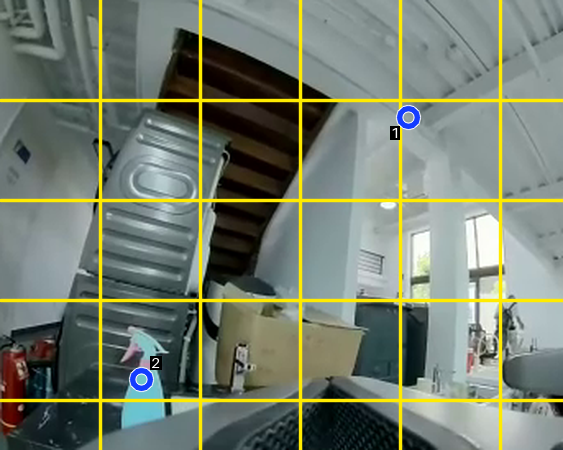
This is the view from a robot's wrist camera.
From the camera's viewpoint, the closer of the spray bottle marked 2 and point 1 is the spray bottle marked 2.
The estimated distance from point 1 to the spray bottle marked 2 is 7.1 feet.
